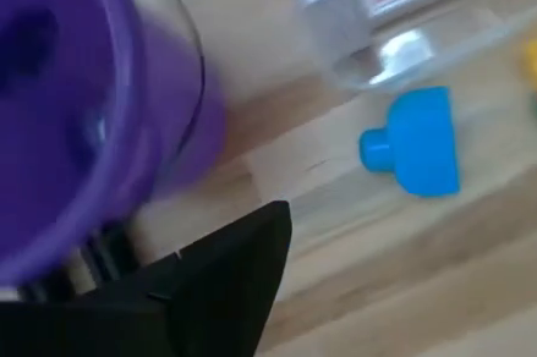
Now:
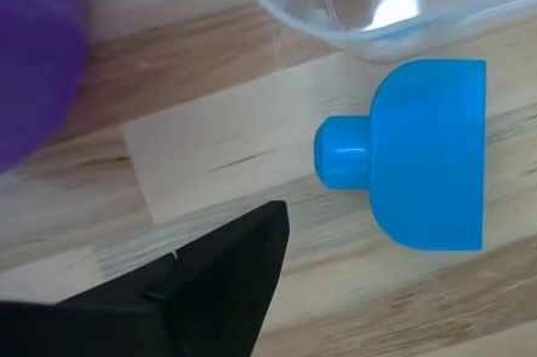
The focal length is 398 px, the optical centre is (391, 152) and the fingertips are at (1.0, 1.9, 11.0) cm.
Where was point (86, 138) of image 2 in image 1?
[226, 166]
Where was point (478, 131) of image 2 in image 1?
[450, 126]
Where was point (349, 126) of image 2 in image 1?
[377, 134]
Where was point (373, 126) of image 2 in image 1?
[390, 132]
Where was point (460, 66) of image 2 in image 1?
[431, 92]
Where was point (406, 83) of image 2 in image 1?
[404, 106]
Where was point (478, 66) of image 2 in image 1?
[443, 90]
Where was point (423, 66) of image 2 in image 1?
[412, 95]
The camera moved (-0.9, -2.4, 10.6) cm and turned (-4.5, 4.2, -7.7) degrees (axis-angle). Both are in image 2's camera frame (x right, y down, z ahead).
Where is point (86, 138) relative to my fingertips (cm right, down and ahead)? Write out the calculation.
Same point in image 1: (226, 166)
Lens distortion: small
With the camera's turn undone = (226, 166) rotated by (4.5, -4.2, 7.7) degrees = (192, 110)
Disparity in x = 192 - 86 = 106 px
Pixels from centre = 192 - 391 = -199 px
Depth = (focal length * move right - pixels from centre * move ahead) / disparity = (398 * (-0.9) - (-199) * 10.6) / 106 = (-358.2 - (-2109.4)) / 106 = 1751.2 / 106 = 16.5 cm
Right of the camera ~ -12.8 cm
Down from the camera ~ -0.6 cm
Offset = (right, down, depth) - fingertips = (-12.8, -0.6, 16.5) - (1.0, 1.9, 11.0) = (-13.8, -2.5, 5.5) cm
If I closed now, would that point be between the fingertips? no
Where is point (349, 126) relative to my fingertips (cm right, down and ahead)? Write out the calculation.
Same point in image 1: (377, 134)
Lens distortion: small
With the camera's turn undone = (377, 134) rotated by (4.5, -4.2, 7.7) degrees = (352, 99)
Disparity in y = 99 - 126 = -27 px
Pixels from centre = 99 - 152 = -53 px
Depth = (focal length * move down - pixels from centre * move ahead) / disparity = (398 * (-2.4) - (-53) * 10.6) / (-27) = (-955.2 - (-561.8)) / (-27) = -393.4 / (-27) = 14.6 cm
Right of the camera = (x - centre x) * depth / focal length = (349 - 391) * 14.6 / 398 = -1.5 cm
Down from the camera = (y - centre y) * depth / focal length = (126 - 152) * 14.6 / 398 = -1.0 cm
Offset = (right, down, depth) - fingertips = (-1.5, -1.0, 14.6) - (1.0, 1.9, 11.0) = (-2.5, -2.9, 3.6) cm
If I closed now, would that point be between the fingertips? no
